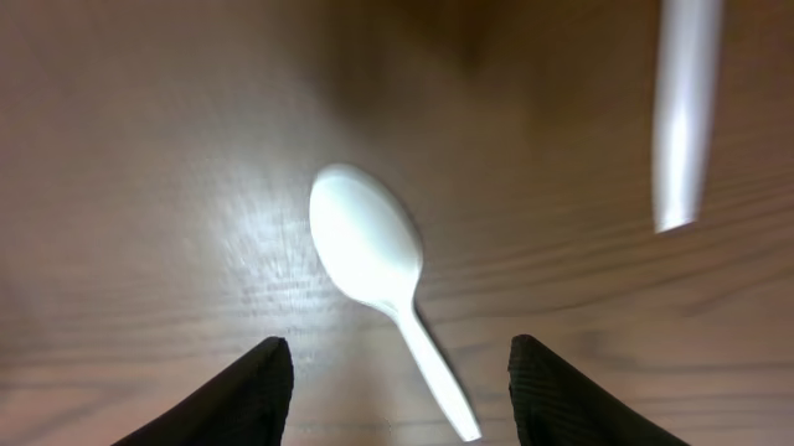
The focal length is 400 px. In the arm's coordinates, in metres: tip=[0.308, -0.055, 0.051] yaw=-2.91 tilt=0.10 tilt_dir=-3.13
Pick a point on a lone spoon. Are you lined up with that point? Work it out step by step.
Lone spoon: pixel (366, 242)
Going straight down, the gripper lands at: (376, 230)
Error right in the image ≈ -0.004 m
Error up in the image ≈ -0.005 m
Image right, in the arm's axes = (cos(yaw), sin(yaw)) = (cos(-2.91), sin(-2.91)) = (-0.973, -0.230)
Image up, in the arm's axes = (-sin(yaw), cos(yaw)) = (0.230, -0.973)
Move = error right × image right + error up × image up = -0.004 × (-0.973, -0.230) + (-0.005) × (0.230, -0.973) = (0.003, 0.006) m
Goal = tip + move = (0.308, -0.055) + (0.003, 0.006) = (0.311, -0.049) m
Length of the move = √(0.003² + 0.006²) = 0.007 m
Lined up (within 0.02 m)? 0.007 < 0.02, so yes
